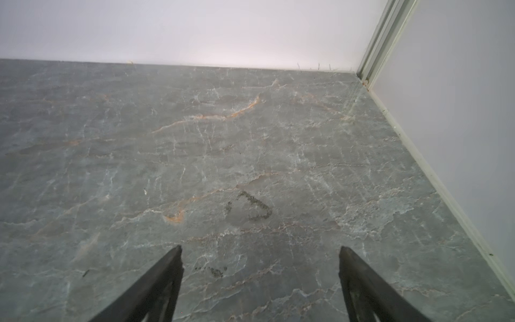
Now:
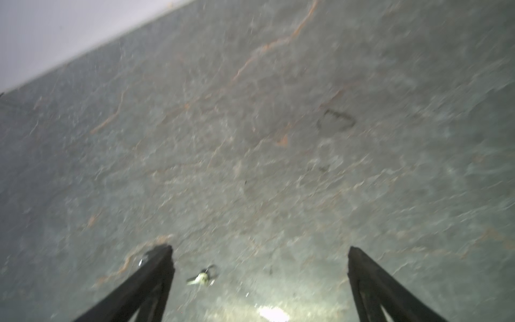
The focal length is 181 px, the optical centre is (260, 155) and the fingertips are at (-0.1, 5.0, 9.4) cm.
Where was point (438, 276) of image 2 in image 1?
out of view
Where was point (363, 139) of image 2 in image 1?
[276, 237]
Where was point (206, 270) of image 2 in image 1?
out of view
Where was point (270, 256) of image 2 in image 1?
out of view
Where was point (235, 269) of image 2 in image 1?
out of view
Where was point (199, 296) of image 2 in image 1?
out of view
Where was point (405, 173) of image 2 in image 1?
[321, 299]
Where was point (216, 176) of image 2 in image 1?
[40, 252]
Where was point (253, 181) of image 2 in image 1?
[99, 273]
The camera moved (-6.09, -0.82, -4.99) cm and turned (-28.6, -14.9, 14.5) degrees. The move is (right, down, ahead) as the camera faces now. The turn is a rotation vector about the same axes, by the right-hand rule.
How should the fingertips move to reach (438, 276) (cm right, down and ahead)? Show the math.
Same point in image 1: out of view, so can't triangulate
Depth ≈ 18.9 cm
Right of the camera ≈ 18.6 cm
Down from the camera ≈ 12.0 cm
Offset = (right, down, depth) - fingertips = (18.6, 12.0, 18.9) - (-0.1, 5.0, 9.4) = (18.7, 7.0, 9.5) cm
If I closed now, would that point be between the fingertips? no
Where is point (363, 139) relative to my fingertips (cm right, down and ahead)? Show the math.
Same point in image 1: (276, 237)
Lens distortion: small
Corrected for the turn = (276, 237) rotated by (28.6, 14.9, -14.5) degrees = (331, 132)
Parallax in x = 331 - 363 = -32 px
Pixels from centre = 331 - 260 = 71 px
Depth = (focal length · move right - pixels from centre · move ahead) / parallax = (181 · (-6.09) - 71 · (-4.99)) / (-32) = (-1102.29 - (-354.29)) / (-32) = -748 / (-32) = 23.4 cm
Right of the camera ≈ 13.4 cm
Down from the camera ≈ -1.9 cm
Offset = (right, down, depth) - fingertips = (13.4, -1.9, 23.4) - (-0.1, 5.0, 9.4) = (13.5, -6.9, 14.0) cm
If I closed now, would that point be between the fingertips? no
